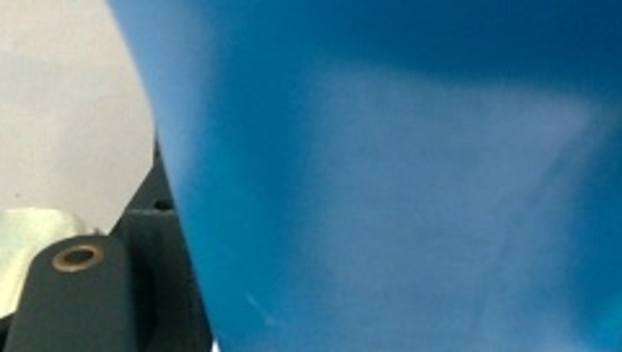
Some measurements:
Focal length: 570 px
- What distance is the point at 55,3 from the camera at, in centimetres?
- 140.2cm
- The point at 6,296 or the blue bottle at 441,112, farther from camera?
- the point at 6,296
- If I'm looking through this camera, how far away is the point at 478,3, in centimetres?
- 3.7cm
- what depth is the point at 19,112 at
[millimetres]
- 1177mm
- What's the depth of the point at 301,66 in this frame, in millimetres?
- 42mm
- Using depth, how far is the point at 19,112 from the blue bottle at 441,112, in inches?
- 51.2in
